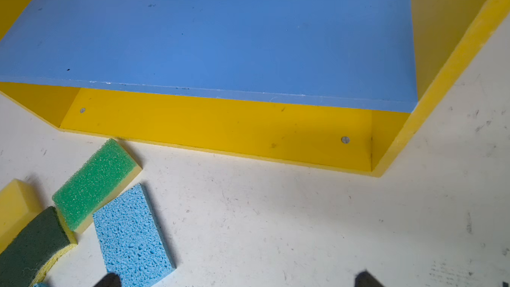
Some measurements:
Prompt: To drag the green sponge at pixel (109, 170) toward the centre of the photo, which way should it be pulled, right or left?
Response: Right.

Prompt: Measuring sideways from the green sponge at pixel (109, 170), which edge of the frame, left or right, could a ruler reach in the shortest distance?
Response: Left.

